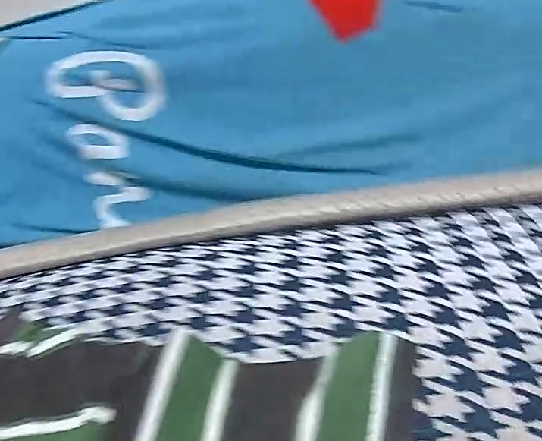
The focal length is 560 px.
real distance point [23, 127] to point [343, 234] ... 9.4 inches.
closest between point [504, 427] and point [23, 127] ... Point [504, 427].
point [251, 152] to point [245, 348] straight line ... 6.3 inches.
